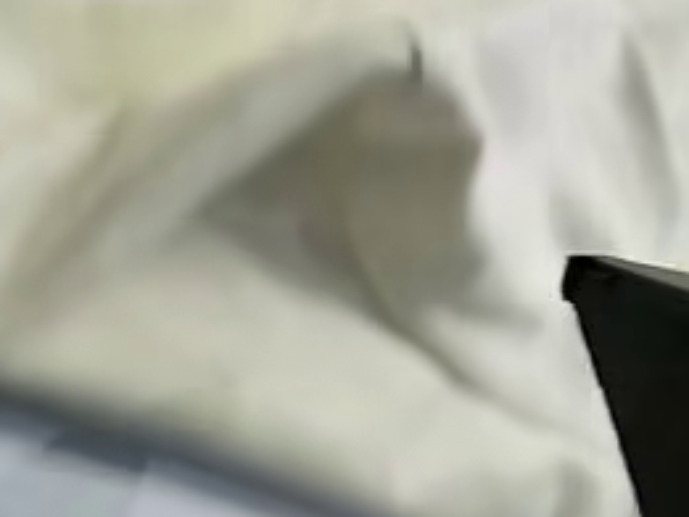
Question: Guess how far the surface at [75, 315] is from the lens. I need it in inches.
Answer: The depth is 3.8 inches.

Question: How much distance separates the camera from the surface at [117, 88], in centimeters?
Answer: The camera is 9.0 centimeters from the surface at [117, 88].

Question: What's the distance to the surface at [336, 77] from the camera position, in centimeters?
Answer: Its depth is about 9.9 centimeters.

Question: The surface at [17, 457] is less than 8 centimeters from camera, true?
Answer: No.

